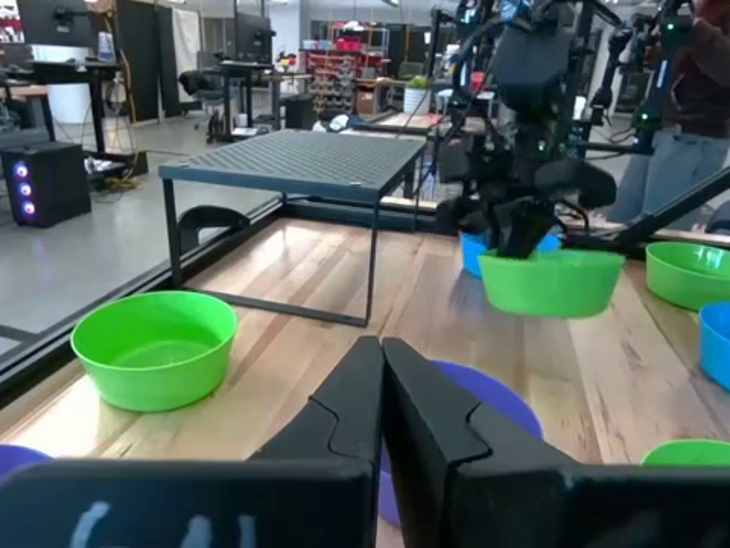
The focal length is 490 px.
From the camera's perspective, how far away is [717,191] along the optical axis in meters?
0.655

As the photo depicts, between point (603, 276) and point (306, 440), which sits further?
point (603, 276)

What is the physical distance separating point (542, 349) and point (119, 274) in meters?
2.445

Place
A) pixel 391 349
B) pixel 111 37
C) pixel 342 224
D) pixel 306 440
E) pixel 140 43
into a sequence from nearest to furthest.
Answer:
pixel 306 440
pixel 391 349
pixel 342 224
pixel 111 37
pixel 140 43

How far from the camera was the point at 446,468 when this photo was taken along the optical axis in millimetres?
63

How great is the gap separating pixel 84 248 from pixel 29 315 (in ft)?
2.637

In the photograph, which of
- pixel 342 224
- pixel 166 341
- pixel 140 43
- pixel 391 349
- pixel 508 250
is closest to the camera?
pixel 391 349

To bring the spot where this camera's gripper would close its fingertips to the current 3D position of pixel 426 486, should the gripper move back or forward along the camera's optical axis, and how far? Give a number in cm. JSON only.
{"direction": "back", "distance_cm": 3.9}

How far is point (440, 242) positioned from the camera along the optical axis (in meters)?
0.722

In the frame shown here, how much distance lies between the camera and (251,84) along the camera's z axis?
385.5 cm

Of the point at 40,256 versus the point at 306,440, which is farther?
the point at 40,256

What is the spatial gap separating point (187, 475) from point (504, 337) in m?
0.471

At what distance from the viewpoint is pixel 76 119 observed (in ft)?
12.145

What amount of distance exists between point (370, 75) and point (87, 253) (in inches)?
100.17

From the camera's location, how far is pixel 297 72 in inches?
156.41

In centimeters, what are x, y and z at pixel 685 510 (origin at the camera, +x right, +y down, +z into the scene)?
(2.4, 1.8, 3.7)

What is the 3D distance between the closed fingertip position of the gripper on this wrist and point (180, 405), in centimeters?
28.2

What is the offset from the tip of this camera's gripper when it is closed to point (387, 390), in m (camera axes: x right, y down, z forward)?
(-0.001, 0.000, -0.023)

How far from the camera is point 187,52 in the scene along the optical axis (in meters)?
3.843

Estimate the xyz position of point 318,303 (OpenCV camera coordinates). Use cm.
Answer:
(-4.9, 3.1, 51.9)

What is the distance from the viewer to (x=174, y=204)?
49.3 cm

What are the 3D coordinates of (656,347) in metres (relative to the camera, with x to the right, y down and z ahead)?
(0.276, 0.070, 0.477)

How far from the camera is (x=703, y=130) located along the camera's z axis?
5.184ft

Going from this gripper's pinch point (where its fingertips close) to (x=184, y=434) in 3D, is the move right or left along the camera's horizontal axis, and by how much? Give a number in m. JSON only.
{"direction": "left", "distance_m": 0.126}

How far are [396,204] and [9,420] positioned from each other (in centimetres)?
59.9

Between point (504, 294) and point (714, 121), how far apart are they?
60.93 inches

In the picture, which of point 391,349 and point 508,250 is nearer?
point 391,349
